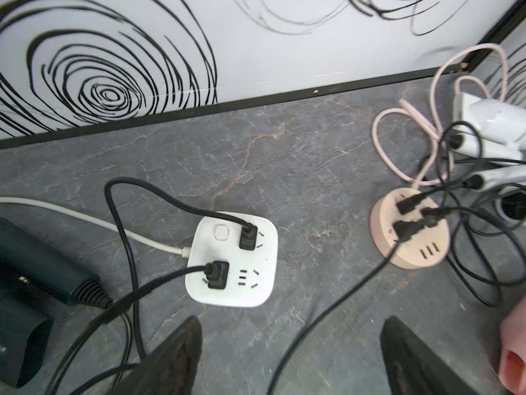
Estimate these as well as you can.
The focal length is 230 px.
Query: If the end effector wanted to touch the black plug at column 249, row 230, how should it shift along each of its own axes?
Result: 5.0 cm left, 6.2 cm down, 15.2 cm forward
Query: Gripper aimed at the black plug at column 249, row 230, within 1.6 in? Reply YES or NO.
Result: NO
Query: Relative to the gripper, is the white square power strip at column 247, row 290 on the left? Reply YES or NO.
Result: YES
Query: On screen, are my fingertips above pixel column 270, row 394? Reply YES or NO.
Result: YES
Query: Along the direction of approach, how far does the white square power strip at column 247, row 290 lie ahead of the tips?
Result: 11.6 cm
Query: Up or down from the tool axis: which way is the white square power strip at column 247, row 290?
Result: down
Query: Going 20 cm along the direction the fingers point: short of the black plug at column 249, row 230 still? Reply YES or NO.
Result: NO
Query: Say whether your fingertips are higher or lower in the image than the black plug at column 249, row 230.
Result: lower
